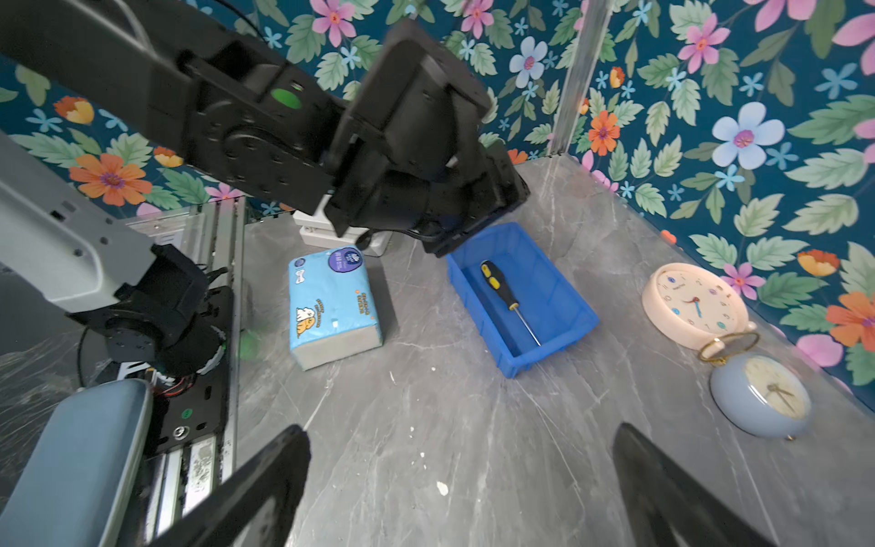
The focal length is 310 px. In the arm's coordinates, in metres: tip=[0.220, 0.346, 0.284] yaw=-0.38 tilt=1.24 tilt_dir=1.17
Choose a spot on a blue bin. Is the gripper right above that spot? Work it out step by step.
Blue bin: pixel (575, 312)
Going straight down, the gripper lands at: (438, 536)
Gap right in the picture: about 0.169 m
Gap up in the picture: about 0.200 m
Picture right, in the arm's axes = (cos(yaw), sin(yaw)) = (cos(-0.38), sin(-0.38)) = (0.929, -0.371)
Picture up, in the arm's axes = (-sin(yaw), cos(yaw)) = (0.371, 0.929)
Move = gap right * picture right + gap up * picture up = 0.169 * (0.929, -0.371) + 0.200 * (0.371, 0.929) = (0.231, 0.123) m
Target = tip + move = (0.220, 0.346) + (0.231, 0.123) = (0.451, 0.469) m
Distance to move = sqrt(0.231^2 + 0.123^2) = 0.262 m
Lined up (within 0.02 m)? 0.262 >= 0.02, so no
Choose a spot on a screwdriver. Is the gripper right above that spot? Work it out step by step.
Screwdriver: pixel (501, 291)
Going straight down, the gripper lands at: (438, 536)
Gap right in the picture: about 0.087 m
Gap up in the picture: about 0.260 m
Picture right, in the arm's axes = (cos(yaw), sin(yaw)) = (cos(-0.38), sin(-0.38)) = (0.929, -0.371)
Picture up, in the arm's axes = (-sin(yaw), cos(yaw)) = (0.371, 0.929)
Move = gap right * picture right + gap up * picture up = 0.087 * (0.929, -0.371) + 0.260 * (0.371, 0.929) = (0.177, 0.209) m
Target = tip + move = (0.220, 0.346) + (0.177, 0.209) = (0.397, 0.555) m
Distance to move = sqrt(0.177^2 + 0.209^2) = 0.274 m
Lined up (within 0.02 m)? 0.274 >= 0.02, so no
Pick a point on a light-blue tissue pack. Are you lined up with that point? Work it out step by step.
Light-blue tissue pack: pixel (331, 303)
Going straight down, the gripper lands at: (438, 536)
Gap right in the picture: about -0.136 m
Gap up in the picture: about 0.201 m
Picture right, in the arm's axes = (cos(yaw), sin(yaw)) = (cos(-0.38), sin(-0.38)) = (0.929, -0.371)
Picture up, in the arm's axes = (-sin(yaw), cos(yaw)) = (0.371, 0.929)
Move = gap right * picture right + gap up * picture up = -0.136 * (0.929, -0.371) + 0.201 * (0.371, 0.929) = (-0.052, 0.237) m
Target = tip + move = (0.220, 0.346) + (-0.052, 0.237) = (0.168, 0.583) m
Distance to move = sqrt((-0.052)^2 + 0.237^2) = 0.243 m
Lined up (within 0.02 m)? 0.243 >= 0.02, so no
